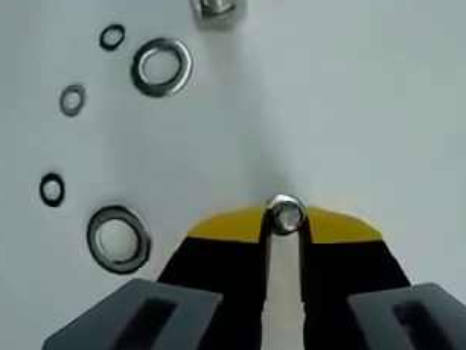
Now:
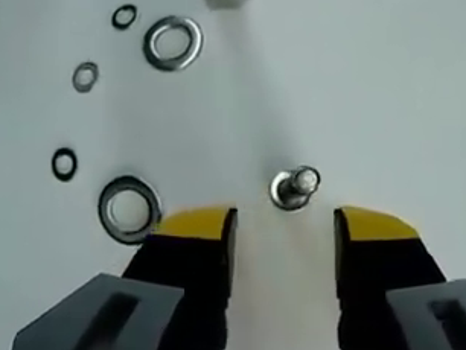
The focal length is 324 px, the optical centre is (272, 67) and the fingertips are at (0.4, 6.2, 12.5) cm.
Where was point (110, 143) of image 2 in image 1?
[98, 170]
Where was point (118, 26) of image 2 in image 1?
[105, 47]
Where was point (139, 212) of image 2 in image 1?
[128, 242]
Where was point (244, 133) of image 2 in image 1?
[234, 161]
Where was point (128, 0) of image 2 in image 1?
[117, 20]
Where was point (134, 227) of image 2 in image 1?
[124, 256]
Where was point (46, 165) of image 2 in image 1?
[34, 189]
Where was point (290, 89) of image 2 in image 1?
[282, 115]
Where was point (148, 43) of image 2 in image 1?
[136, 66]
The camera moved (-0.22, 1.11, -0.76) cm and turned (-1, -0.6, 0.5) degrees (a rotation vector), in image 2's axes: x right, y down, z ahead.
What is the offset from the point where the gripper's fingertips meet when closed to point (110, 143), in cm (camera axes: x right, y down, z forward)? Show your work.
In image 1: (98, 170)
Lens distortion: too large to triangulate
Depth by eye ≈ 15.2 cm
Right of the camera ≈ -8.5 cm
Down from the camera ≈ 4.0 cm
From the fingertips = (right, down, depth) − fingertips = (-8.5, 4.0, 15.2) − (0.4, 6.2, 12.5) = (-8.9, -2.2, 2.7) cm
Would closing now pinch that exact spot? no
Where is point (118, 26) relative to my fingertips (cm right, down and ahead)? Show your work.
In image 1: (105, 47)
Lens distortion: too large to triangulate
Depth by eye ≈ 18.4 cm
Right of the camera ≈ -9.6 cm
Down from the camera ≈ -2.6 cm
From the fingertips = (right, down, depth) − fingertips = (-9.6, -2.6, 18.4) − (0.4, 6.2, 12.5) = (-10.0, -8.8, 5.9) cm
Would closing now pinch that exact spot? no
